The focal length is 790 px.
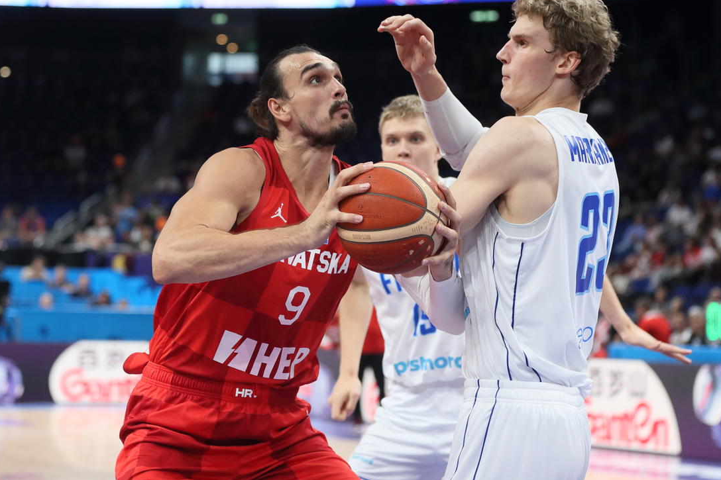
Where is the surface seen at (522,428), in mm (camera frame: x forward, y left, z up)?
(2377, -488, -568)

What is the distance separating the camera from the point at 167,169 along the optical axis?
21.8m

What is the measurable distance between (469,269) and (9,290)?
40.1 feet

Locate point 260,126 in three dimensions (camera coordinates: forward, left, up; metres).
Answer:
(3.45, 0.43, 0.49)

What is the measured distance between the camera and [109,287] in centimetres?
1451

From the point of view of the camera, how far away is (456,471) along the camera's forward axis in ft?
8.05

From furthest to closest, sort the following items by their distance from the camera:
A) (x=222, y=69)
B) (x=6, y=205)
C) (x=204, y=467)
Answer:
(x=222, y=69), (x=6, y=205), (x=204, y=467)

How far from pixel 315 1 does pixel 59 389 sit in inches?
487

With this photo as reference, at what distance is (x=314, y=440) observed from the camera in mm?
3149

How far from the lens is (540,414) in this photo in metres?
2.39

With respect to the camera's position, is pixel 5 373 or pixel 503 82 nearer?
pixel 503 82

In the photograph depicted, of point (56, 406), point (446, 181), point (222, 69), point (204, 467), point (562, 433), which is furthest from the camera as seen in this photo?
point (222, 69)

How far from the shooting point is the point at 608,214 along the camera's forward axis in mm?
2632

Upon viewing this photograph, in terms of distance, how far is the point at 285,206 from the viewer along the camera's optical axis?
9.98 feet

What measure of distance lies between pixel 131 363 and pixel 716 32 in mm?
20308

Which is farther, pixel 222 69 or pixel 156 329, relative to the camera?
pixel 222 69

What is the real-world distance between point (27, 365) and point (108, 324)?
4.22 feet

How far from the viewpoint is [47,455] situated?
25.9 ft

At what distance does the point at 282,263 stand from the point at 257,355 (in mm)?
362

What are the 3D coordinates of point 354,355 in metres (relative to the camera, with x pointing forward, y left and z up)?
(3.86, 0.03, -0.57)

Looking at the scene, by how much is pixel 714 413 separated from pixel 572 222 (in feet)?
21.5

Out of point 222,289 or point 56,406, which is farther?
point 56,406

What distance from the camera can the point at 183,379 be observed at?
2966 mm
